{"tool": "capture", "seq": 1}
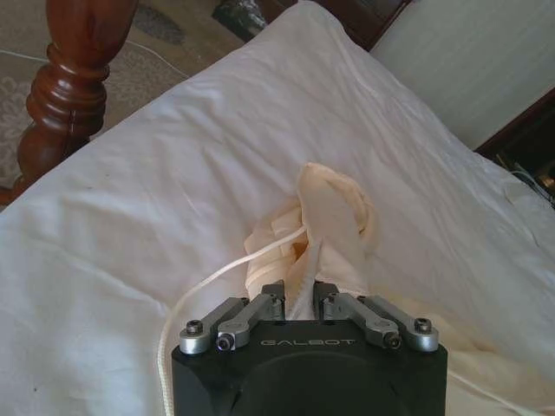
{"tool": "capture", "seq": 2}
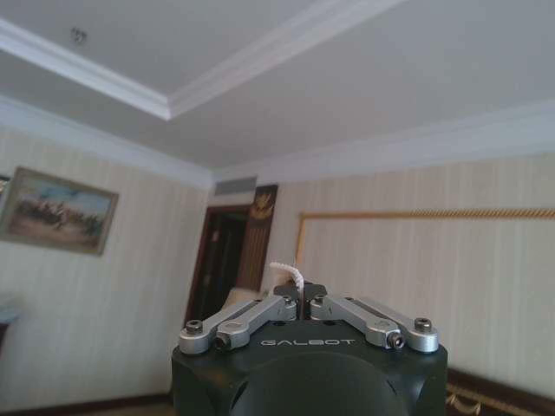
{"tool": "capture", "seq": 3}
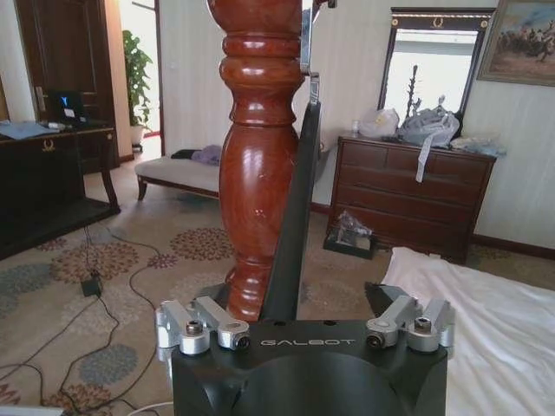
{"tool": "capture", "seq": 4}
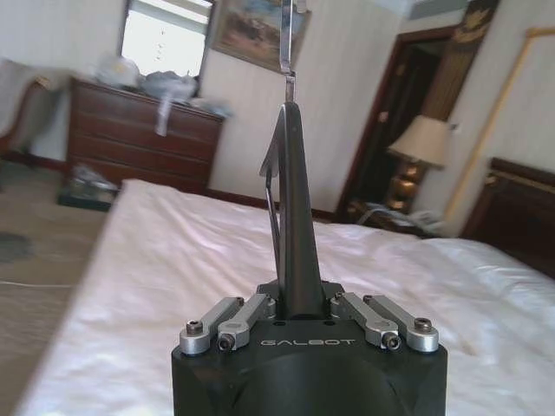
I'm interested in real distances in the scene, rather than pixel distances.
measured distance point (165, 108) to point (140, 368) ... 96.2 in
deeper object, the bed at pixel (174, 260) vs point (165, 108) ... point (165, 108)
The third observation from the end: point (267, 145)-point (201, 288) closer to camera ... point (267, 145)
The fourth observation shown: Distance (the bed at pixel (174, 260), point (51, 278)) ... 44.2 in
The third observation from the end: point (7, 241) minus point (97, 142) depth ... -18.4 in
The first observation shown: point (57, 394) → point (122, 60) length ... 63.4 in
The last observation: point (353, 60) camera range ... 138.2 in
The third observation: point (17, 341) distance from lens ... 64.1 in
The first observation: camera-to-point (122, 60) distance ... 58.0 in
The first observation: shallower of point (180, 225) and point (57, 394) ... point (57, 394)
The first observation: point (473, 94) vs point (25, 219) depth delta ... 117.6 in
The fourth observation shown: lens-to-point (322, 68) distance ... 136.0 in
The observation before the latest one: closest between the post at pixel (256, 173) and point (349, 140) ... the post at pixel (256, 173)
